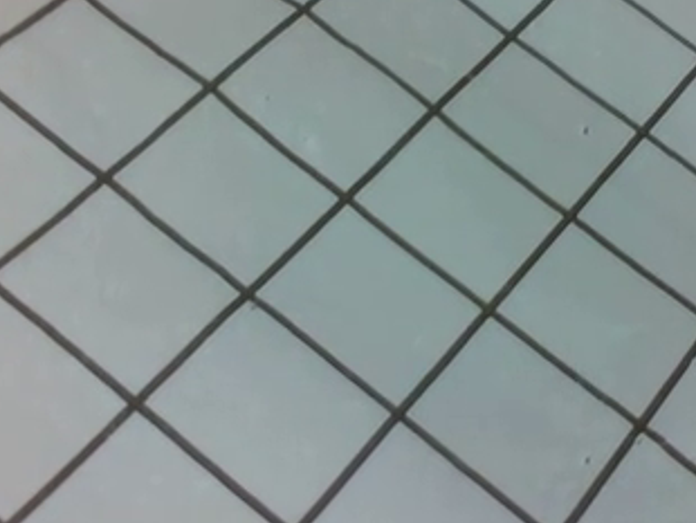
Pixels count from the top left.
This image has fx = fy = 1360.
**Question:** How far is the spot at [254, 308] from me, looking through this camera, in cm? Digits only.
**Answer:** 34.0

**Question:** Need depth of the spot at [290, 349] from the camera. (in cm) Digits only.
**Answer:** 33.6

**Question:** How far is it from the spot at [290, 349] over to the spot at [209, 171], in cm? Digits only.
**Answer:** 5.4

